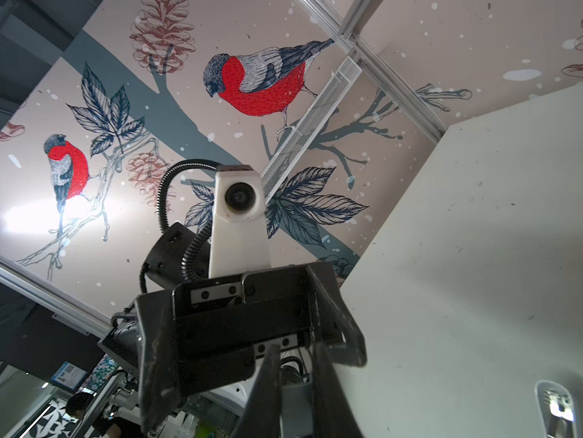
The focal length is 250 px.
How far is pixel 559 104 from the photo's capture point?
445mm

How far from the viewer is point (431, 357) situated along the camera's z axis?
38.1cm

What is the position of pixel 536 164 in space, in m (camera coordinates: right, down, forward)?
(0.427, -0.089, 0.416)

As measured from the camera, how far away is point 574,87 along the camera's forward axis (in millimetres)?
439

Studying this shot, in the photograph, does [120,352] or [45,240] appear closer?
[120,352]

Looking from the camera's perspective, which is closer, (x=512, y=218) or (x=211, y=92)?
(x=512, y=218)

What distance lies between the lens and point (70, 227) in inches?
25.89

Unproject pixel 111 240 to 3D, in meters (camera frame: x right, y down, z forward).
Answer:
(-0.489, 0.054, 0.678)

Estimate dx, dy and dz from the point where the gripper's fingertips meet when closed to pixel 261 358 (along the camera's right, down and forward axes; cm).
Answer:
(-2.4, 5.0, 9.3)

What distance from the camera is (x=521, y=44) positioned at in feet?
1.548

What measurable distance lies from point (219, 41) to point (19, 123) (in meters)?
0.532

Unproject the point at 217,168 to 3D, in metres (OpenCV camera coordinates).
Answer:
(-0.052, -0.033, 0.173)

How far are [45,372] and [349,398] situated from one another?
844mm

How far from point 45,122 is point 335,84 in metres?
0.753

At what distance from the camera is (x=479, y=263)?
15.81 inches

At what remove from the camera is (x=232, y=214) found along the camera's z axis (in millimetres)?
176

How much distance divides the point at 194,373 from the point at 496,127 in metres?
0.725

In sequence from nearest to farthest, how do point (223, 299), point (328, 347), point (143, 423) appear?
point (143, 423), point (328, 347), point (223, 299)

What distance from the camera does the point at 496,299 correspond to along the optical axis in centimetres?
35.0

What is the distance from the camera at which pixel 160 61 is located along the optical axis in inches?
25.87

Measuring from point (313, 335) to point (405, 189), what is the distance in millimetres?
738

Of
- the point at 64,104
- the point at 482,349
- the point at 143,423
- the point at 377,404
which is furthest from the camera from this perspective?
the point at 64,104

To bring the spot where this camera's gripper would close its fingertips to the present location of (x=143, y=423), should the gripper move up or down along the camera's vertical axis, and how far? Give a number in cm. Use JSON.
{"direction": "down", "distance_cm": 2.2}

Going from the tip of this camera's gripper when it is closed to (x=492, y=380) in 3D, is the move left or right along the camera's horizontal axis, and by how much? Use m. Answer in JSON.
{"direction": "right", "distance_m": 0.249}

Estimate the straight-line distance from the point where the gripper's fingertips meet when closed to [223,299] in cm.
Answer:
10.2

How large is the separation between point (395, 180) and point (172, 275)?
0.744m

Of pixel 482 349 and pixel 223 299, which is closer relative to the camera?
pixel 223 299
